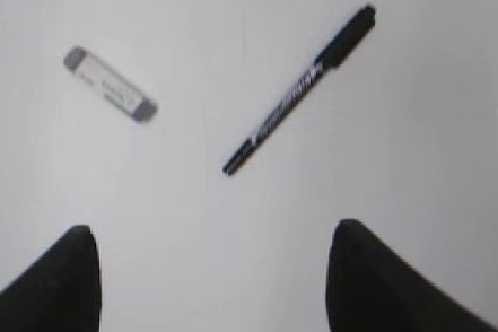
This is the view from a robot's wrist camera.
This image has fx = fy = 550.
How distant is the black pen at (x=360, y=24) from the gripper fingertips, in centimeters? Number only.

24.9

